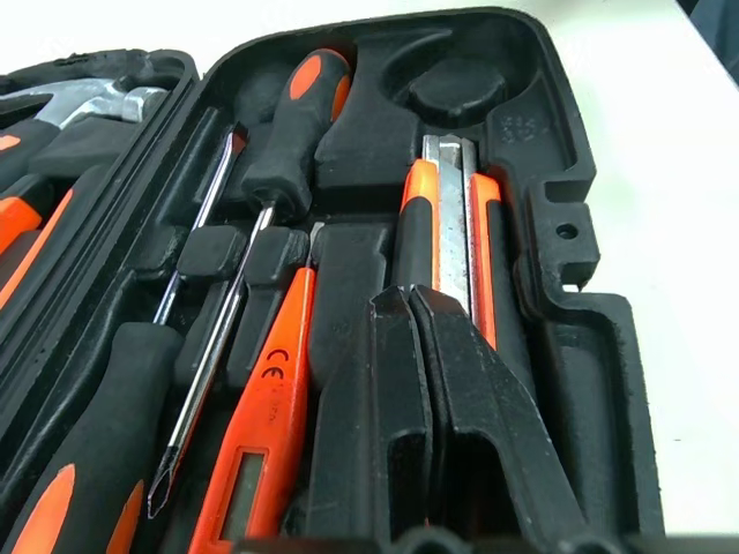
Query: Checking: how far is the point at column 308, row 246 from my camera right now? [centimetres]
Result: 13.3
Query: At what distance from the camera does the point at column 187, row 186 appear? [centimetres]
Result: 16.0
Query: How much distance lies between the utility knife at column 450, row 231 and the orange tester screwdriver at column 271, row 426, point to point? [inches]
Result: 2.7
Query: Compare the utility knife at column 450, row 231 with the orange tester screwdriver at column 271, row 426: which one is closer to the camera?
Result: orange tester screwdriver
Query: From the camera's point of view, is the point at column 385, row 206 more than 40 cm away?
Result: Nope
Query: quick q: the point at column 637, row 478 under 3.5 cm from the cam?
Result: Nope
